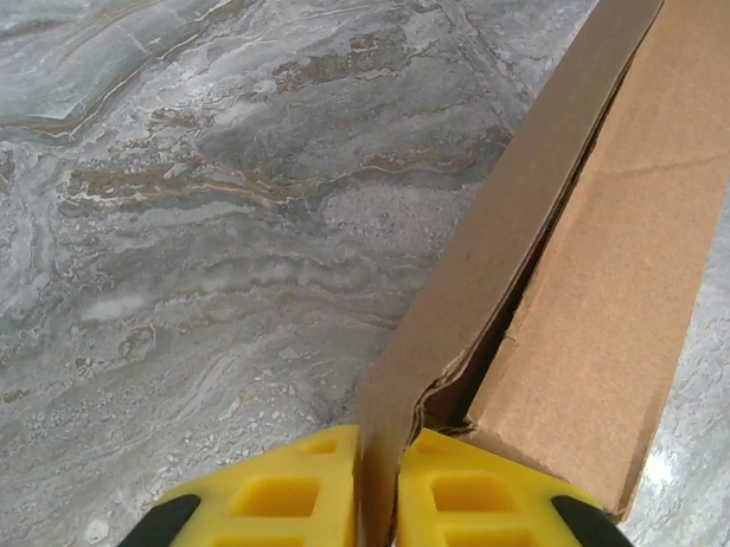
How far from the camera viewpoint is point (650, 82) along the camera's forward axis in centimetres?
15.4

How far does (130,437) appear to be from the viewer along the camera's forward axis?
0.24 m

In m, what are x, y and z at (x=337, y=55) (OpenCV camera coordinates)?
(-0.022, -0.171, 0.363)

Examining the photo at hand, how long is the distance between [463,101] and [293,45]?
0.14 m

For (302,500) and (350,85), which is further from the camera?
(350,85)

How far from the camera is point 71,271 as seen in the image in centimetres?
27.1

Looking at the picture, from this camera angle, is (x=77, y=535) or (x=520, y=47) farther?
(x=520, y=47)

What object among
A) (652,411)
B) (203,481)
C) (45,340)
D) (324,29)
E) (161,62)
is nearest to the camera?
(203,481)

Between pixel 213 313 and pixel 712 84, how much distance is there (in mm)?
257

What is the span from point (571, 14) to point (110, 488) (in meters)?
0.51

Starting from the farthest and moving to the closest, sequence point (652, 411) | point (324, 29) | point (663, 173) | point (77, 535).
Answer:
1. point (324, 29)
2. point (77, 535)
3. point (663, 173)
4. point (652, 411)

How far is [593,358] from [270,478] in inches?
3.38

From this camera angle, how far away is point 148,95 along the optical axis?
32.4cm

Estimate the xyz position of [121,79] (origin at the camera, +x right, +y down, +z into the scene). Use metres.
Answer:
(-0.171, -0.136, 0.325)

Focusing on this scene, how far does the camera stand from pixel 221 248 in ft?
0.95

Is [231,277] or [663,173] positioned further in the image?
[231,277]

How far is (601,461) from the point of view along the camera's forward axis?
108 mm

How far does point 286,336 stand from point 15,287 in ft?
0.51

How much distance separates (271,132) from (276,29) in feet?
0.33

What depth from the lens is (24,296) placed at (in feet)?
0.86

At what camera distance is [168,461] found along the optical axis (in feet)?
0.79

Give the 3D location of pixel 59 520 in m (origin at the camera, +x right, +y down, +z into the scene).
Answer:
(-0.149, 0.121, 0.225)

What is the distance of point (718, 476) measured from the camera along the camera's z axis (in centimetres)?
28.1
